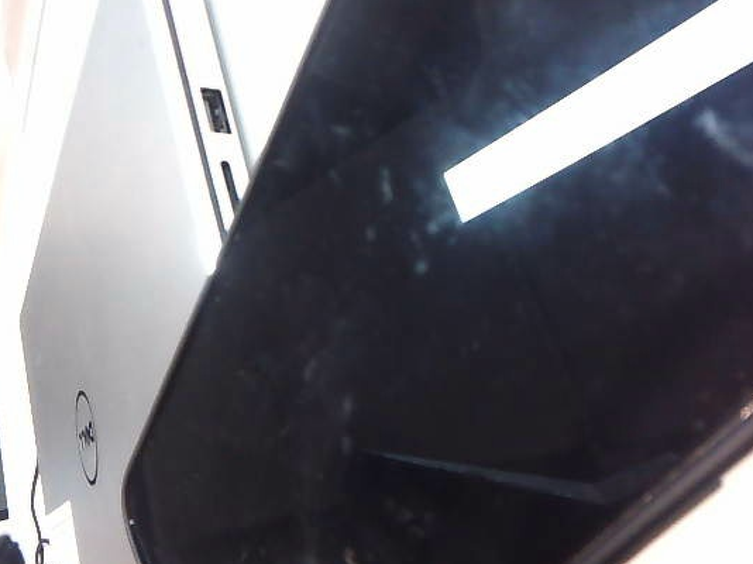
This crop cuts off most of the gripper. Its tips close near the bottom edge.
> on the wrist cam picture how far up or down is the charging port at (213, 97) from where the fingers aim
0.041 m up
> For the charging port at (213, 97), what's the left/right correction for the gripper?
0.021 m left
